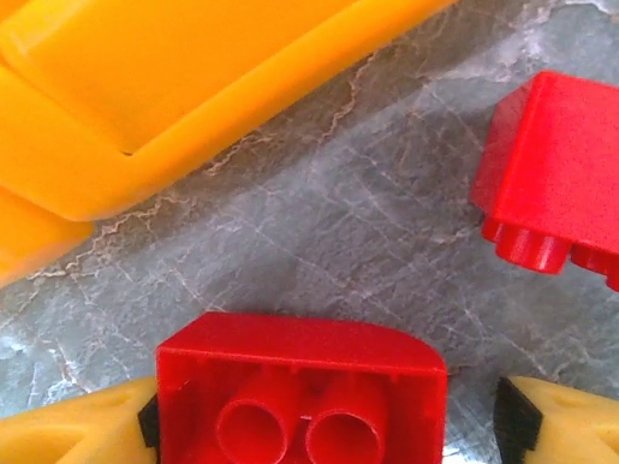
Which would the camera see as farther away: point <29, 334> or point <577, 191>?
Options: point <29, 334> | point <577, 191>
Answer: point <29, 334>
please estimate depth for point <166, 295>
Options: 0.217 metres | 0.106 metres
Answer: 0.106 metres
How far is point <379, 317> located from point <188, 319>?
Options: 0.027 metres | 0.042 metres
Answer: 0.042 metres
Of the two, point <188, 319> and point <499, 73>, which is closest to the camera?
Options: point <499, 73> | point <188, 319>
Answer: point <499, 73>
